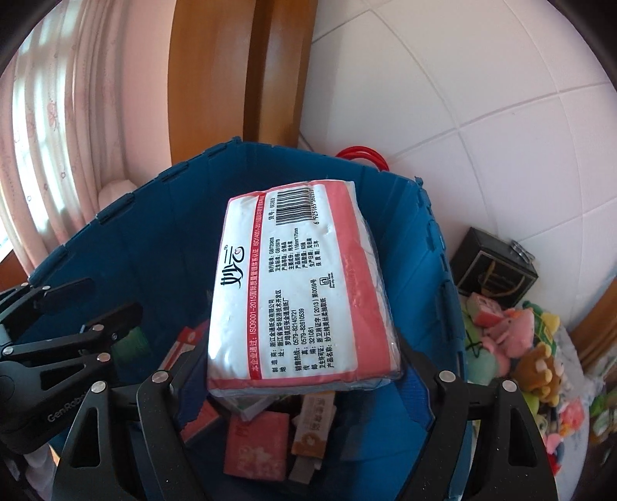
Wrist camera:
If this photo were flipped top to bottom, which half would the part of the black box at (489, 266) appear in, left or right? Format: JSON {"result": "right"}
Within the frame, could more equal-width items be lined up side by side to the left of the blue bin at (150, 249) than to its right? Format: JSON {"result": "no"}
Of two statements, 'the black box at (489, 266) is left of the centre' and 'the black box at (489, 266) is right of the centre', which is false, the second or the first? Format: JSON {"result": "the first"}
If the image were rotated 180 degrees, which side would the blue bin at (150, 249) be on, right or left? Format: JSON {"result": "right"}
